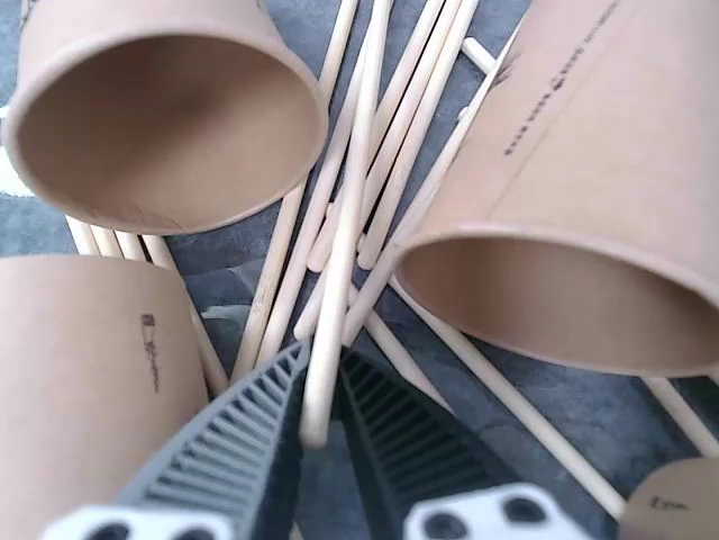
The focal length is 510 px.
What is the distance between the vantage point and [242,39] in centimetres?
10.2

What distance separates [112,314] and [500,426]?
0.360 ft

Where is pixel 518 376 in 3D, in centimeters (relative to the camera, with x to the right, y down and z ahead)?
(4.9, 3.2, 15.4)

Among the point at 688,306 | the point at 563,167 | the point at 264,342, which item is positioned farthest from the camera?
the point at 264,342

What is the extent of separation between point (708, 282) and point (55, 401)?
10.9 centimetres

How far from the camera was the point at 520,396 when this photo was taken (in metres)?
0.145

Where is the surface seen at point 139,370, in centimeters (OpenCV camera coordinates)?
(-4.2, 1.9, 9.8)

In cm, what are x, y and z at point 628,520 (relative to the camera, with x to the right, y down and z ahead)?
(7.1, 6.5, 13.2)

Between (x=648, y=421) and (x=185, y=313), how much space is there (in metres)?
0.136

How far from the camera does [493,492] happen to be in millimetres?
71

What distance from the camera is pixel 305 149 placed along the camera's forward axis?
149 mm

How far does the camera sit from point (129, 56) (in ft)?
0.526

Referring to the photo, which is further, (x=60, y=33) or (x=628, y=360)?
(x=628, y=360)

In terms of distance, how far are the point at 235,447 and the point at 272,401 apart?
0.014m

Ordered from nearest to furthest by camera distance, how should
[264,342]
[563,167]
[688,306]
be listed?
[563,167] → [688,306] → [264,342]

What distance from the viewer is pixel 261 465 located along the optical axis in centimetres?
8.0

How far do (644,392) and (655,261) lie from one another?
9.0cm

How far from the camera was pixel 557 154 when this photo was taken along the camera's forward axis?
95mm

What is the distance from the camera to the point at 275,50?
4.21 inches

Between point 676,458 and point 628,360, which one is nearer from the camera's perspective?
point 628,360

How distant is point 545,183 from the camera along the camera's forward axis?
0.092m

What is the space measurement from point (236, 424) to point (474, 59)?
0.148 metres

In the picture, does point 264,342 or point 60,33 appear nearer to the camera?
point 60,33
